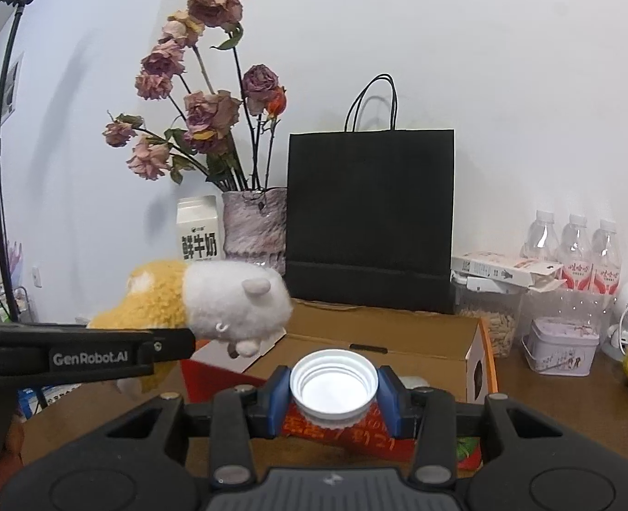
More than 20 centimeters between the camera and the spot at pixel [362, 176]?
[A] Yes [B] No
[A]
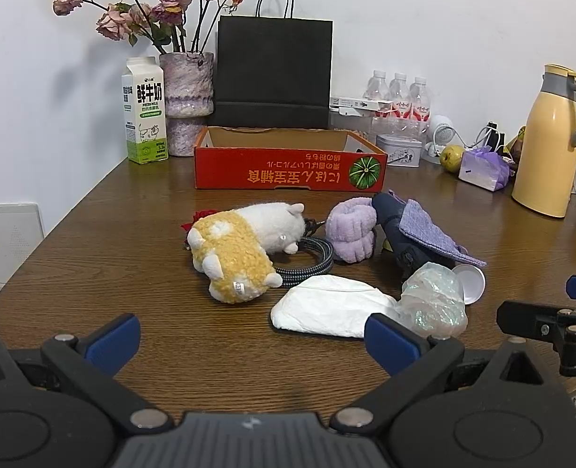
More than 40 centimeters between the camera and the spot at pixel [297, 39]?
[A] Yes [B] No
[A]
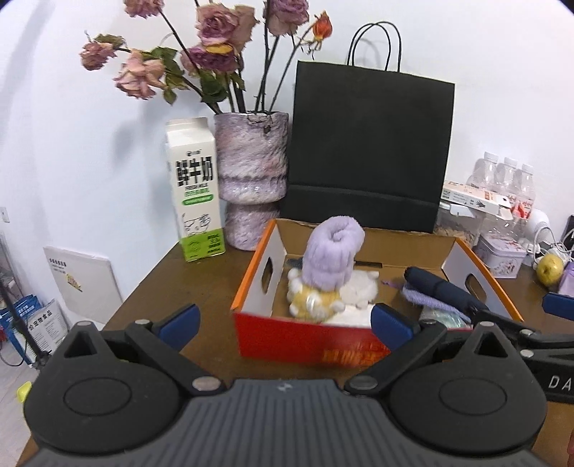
More than 69 centimeters between the camera and the spot at pixel [289, 72]?
[A] Yes [B] No
[B]
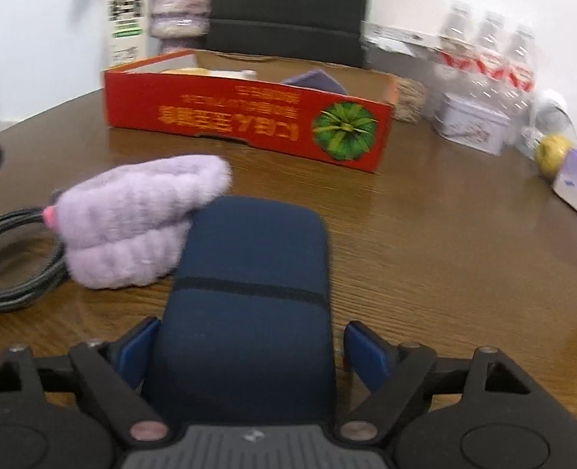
More than 25 centimeters between the camera and the spot at pixel [229, 14]?
[A] Yes [B] No
[A]
